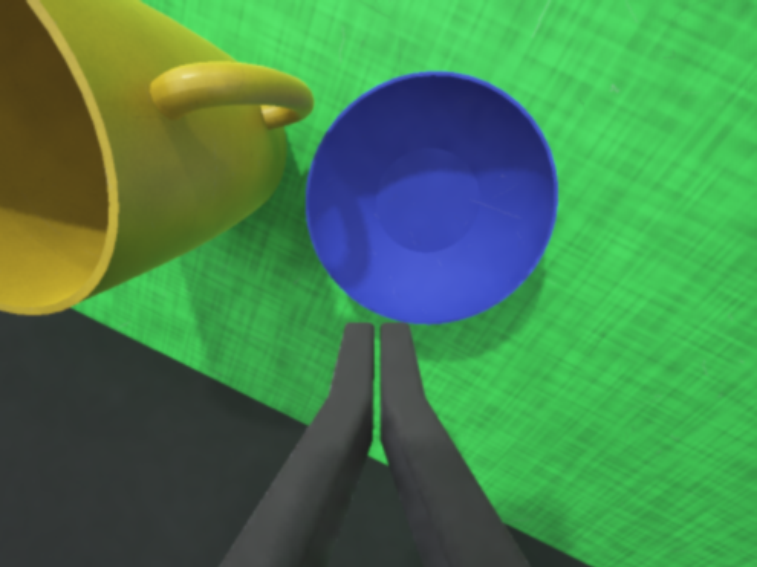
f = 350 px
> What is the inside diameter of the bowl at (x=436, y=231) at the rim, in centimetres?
10.3
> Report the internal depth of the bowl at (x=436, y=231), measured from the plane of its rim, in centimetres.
3.1
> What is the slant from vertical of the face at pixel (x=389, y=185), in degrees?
90
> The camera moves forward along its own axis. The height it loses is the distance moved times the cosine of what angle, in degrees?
24
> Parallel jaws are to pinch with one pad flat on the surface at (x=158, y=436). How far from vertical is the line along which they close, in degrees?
90
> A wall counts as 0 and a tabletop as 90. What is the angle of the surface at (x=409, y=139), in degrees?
57
